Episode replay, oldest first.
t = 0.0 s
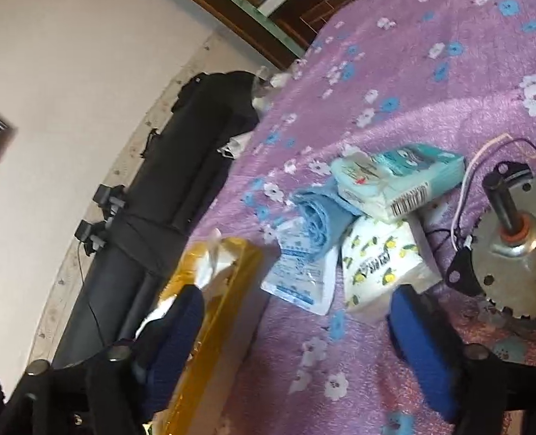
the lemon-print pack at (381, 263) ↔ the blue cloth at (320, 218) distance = 55 millimeters
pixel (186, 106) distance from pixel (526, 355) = 1542 millimeters
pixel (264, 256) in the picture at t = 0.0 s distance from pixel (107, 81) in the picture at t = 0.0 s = 1531 millimeters
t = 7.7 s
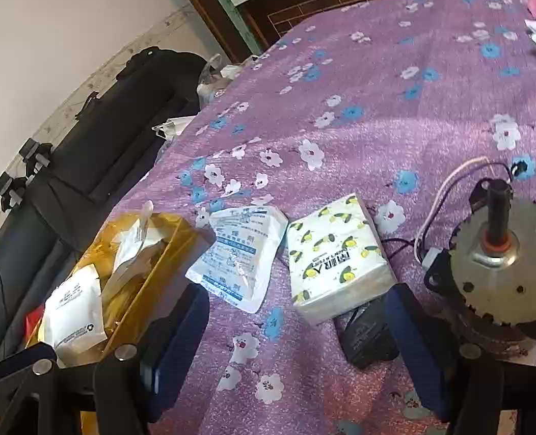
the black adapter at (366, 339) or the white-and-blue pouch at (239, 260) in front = The black adapter
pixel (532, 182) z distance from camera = 143 millimeters
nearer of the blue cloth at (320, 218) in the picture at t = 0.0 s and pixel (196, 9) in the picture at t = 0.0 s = The blue cloth at (320, 218) in the picture at t = 0.0 s
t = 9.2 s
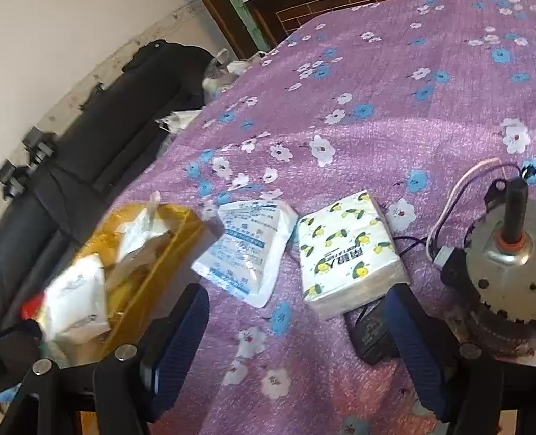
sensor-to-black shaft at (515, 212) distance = 80 millimeters
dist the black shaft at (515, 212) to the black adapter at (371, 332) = 92 millimeters
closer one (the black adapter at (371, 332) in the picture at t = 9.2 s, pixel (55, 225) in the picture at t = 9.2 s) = The black adapter at (371, 332) in the picture at t = 9.2 s
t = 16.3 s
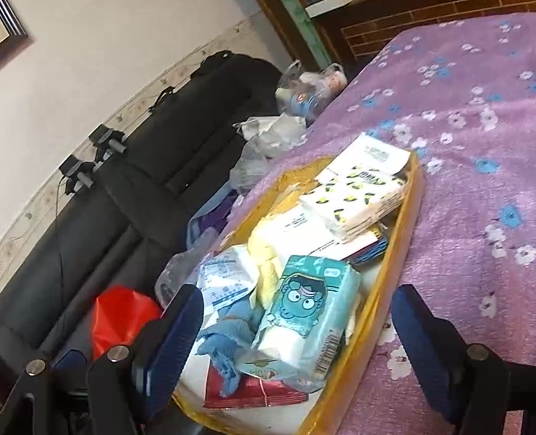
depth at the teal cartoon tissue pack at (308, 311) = 192 millimeters
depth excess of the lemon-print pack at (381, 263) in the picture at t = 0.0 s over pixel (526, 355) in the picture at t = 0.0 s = 65 millimeters
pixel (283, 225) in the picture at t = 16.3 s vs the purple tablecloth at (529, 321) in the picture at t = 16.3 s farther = Pixel (283, 225) in the picture at t = 16.3 s
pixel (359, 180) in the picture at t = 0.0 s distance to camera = 174 millimeters
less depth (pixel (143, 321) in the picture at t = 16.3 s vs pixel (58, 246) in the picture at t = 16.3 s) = Pixel (143, 321) in the picture at t = 16.3 s
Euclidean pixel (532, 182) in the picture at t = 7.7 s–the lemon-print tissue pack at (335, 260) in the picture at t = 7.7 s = 138 millimeters
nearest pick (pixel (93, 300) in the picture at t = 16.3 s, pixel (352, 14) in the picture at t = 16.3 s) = Pixel (93, 300) in the picture at t = 16.3 s
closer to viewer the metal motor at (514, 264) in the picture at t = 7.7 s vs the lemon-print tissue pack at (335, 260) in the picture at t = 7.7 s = The metal motor
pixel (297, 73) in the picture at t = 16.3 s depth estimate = 1294 millimeters
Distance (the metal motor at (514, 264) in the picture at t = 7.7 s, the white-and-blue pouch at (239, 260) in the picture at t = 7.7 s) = 172 millimeters
